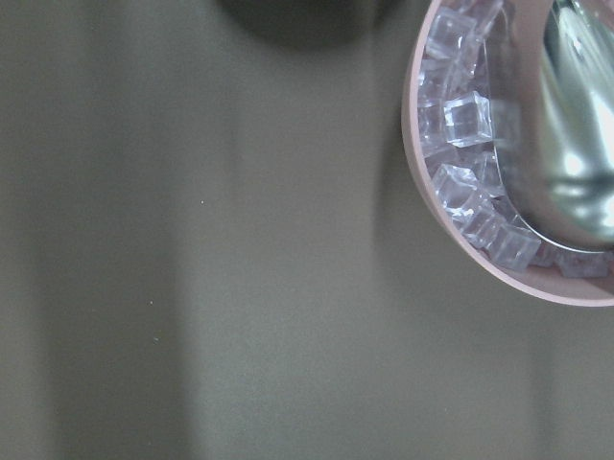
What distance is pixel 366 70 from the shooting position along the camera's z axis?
298 mm

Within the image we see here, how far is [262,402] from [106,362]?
4.32 inches

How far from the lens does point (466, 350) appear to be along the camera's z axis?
1.068 feet

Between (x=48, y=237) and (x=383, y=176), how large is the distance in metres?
0.23

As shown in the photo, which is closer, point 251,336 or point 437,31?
point 437,31

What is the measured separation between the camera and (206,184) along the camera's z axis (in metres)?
0.29

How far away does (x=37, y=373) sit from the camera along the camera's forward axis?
0.971 ft

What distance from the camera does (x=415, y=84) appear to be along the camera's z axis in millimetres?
201

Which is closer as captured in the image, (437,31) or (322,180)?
(437,31)

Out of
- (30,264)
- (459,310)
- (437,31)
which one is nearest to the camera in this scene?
(437,31)

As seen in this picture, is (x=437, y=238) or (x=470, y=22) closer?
(x=470, y=22)

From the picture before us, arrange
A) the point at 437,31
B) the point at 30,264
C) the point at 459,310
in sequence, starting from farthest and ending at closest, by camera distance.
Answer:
the point at 459,310 → the point at 30,264 → the point at 437,31

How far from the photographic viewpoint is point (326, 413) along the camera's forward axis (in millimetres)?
319

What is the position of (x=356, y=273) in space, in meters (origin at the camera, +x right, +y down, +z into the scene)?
(0.034, 0.032, 0.311)

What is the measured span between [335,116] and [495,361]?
0.21 meters

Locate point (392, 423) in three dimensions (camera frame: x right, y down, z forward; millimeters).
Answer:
(62, 143, 325)

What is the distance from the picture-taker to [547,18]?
23.8 cm

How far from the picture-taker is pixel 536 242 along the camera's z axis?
239 millimetres

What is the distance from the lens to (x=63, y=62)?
0.913 feet

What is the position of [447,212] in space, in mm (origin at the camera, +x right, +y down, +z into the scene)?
(74, -9, 235)

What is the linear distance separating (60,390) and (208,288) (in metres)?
0.12

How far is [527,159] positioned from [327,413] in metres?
0.21

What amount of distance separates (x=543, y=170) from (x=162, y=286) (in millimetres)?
241
